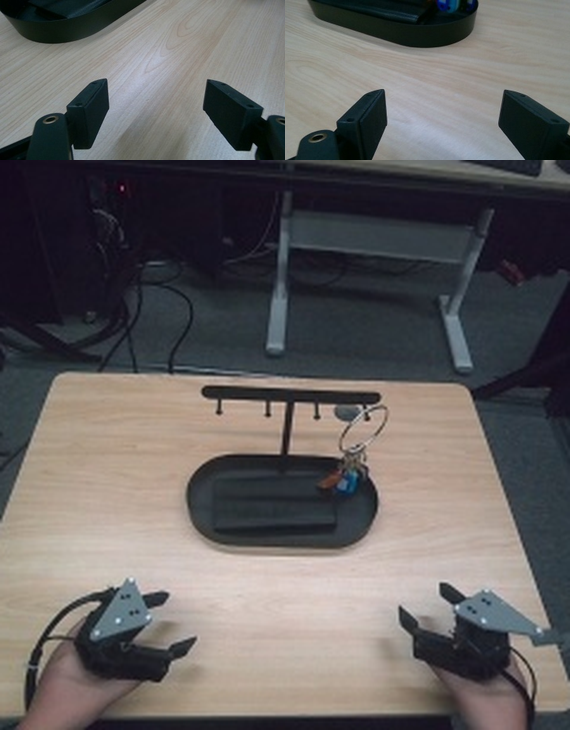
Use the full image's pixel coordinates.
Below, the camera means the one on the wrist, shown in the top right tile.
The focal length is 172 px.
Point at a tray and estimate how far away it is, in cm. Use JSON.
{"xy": [420, 37], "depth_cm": 20.8}
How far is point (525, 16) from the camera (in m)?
0.28
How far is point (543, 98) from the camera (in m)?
0.16
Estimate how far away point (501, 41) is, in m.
0.23
